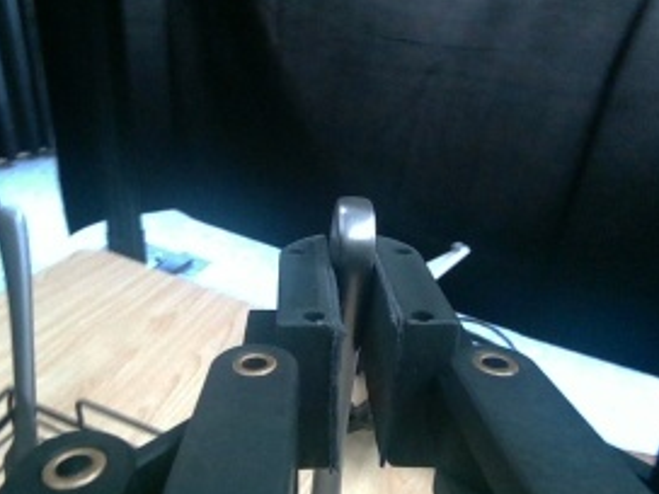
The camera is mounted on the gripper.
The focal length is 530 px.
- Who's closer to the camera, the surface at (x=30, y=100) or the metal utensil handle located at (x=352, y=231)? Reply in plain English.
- The metal utensil handle located at (x=352, y=231) is nearer.
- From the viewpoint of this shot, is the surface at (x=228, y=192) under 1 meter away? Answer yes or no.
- No
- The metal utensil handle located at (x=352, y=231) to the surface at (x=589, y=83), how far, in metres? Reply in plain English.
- Around 1.14 meters, point to point.
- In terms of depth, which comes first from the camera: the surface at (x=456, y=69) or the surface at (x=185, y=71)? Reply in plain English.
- That would be the surface at (x=456, y=69).
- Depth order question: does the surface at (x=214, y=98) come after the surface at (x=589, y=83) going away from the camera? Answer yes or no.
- Yes
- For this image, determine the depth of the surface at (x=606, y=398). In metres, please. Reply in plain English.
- About 1.21 meters.
